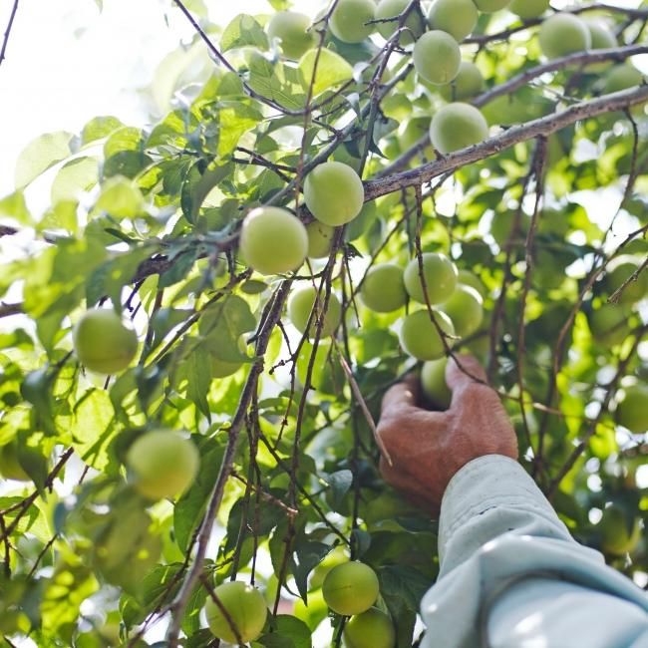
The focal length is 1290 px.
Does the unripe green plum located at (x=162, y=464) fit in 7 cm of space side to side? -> Yes
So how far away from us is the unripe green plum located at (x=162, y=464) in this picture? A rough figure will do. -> Around 65 cm
